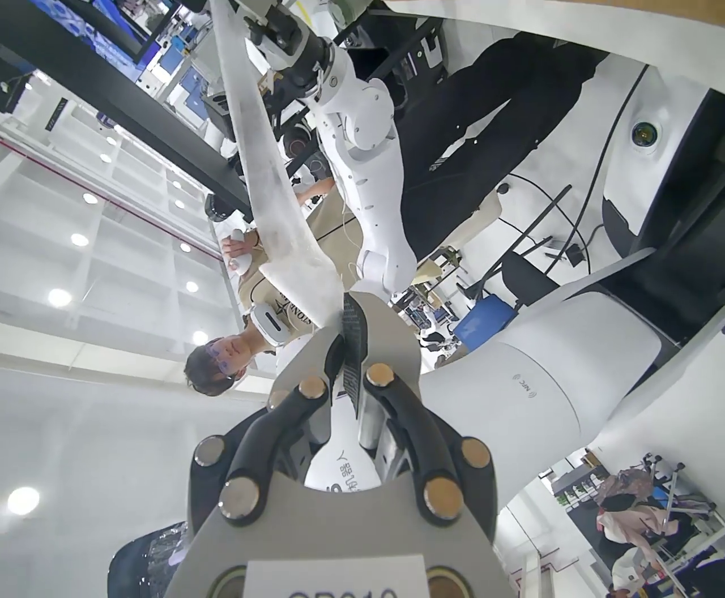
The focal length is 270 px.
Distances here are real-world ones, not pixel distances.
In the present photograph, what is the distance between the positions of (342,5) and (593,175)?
41.97 inches

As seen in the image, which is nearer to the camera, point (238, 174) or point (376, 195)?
point (376, 195)

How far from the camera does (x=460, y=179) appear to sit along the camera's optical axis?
26.77 inches

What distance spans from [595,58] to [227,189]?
1.03 m

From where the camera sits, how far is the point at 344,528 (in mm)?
52

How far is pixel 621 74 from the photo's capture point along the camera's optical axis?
0.67m

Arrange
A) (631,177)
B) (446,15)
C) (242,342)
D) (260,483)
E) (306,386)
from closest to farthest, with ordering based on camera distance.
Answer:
1. (260,483)
2. (306,386)
3. (446,15)
4. (631,177)
5. (242,342)

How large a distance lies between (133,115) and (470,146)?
2.505 ft

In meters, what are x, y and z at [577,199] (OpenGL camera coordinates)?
(0.994, 0.449, -1.150)

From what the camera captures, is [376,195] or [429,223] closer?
[376,195]

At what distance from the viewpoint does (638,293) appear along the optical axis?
448 mm

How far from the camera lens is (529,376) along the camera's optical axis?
0.38m

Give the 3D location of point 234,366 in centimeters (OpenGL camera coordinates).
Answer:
(-35.5, -19.9, -81.4)

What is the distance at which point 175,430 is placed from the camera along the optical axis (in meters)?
2.37

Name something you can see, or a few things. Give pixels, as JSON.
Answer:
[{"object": "strip", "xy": [266, 187]}]

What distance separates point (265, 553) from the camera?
4.9cm

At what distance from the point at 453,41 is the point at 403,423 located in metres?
1.58

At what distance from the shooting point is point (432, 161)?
0.73 metres
